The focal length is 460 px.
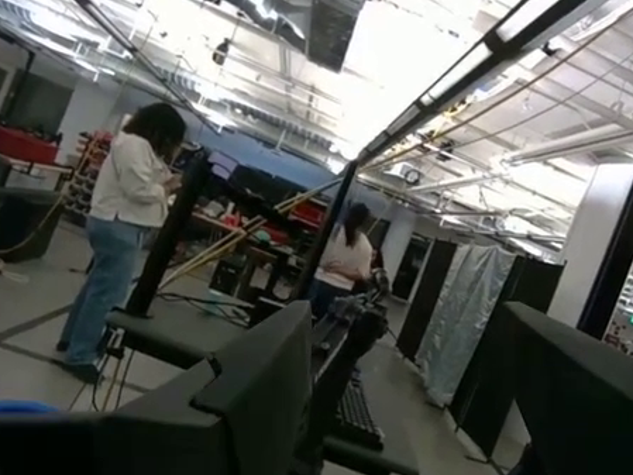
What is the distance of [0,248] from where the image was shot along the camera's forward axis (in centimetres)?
380.8

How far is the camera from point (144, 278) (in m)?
1.098

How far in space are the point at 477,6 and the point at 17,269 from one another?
386.4 cm

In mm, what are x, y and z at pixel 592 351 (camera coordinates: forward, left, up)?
(73, -47, -20)

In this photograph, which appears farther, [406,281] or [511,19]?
[406,281]

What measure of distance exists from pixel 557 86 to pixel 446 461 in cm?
279.5

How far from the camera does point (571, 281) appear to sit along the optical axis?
139.94 inches

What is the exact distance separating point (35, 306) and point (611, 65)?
4.127m

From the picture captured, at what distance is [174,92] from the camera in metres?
5.101

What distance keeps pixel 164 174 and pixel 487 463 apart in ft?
9.607

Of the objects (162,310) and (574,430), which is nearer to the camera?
(574,430)

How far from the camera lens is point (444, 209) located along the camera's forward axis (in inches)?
204.10

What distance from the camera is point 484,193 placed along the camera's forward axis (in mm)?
4986

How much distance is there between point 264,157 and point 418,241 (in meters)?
2.010

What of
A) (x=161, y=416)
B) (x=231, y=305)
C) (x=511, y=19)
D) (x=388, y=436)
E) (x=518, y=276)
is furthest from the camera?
(x=518, y=276)

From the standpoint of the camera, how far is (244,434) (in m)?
0.065

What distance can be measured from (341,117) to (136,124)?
285.2 cm

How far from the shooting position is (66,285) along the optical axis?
3.856 m

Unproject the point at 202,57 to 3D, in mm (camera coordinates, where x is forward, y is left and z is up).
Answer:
(4995, 1192, 1913)

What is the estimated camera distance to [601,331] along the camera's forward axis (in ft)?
2.141

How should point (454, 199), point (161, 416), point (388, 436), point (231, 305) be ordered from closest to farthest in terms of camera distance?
point (161, 416), point (388, 436), point (231, 305), point (454, 199)

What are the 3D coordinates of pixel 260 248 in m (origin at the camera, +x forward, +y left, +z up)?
(3.649, 0.429, -0.089)

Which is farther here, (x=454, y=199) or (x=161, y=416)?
(x=454, y=199)
